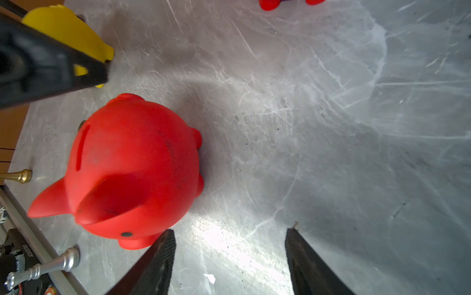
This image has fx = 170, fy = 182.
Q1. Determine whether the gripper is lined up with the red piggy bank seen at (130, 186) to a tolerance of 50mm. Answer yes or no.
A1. No

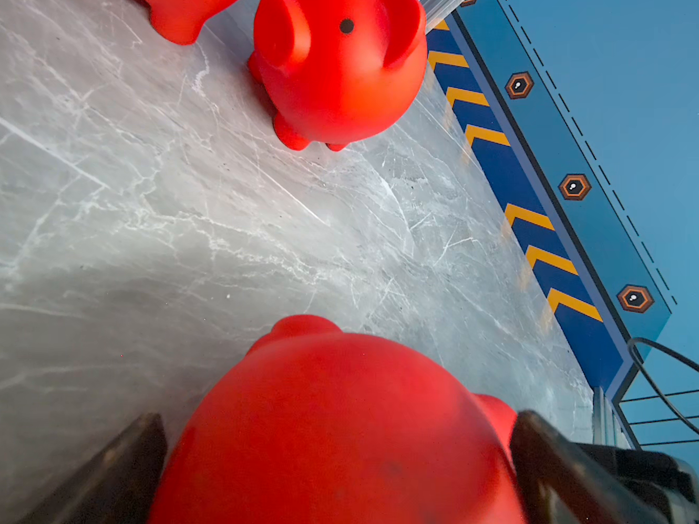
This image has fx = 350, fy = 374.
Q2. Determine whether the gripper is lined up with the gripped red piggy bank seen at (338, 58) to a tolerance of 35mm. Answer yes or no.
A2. No

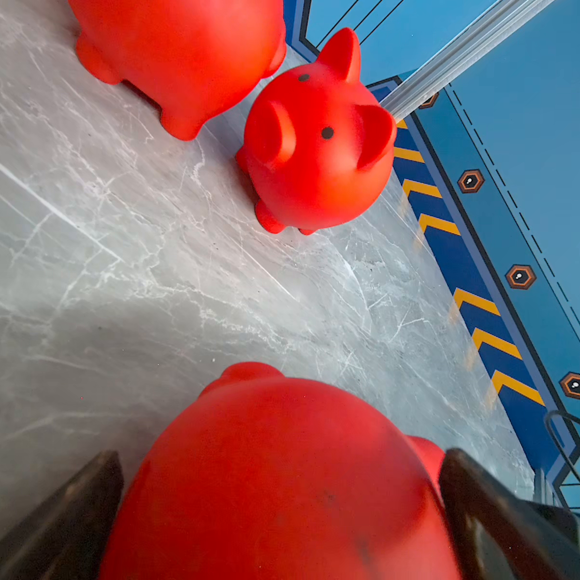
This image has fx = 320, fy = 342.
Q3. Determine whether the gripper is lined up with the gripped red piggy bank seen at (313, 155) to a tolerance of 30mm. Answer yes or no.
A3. No

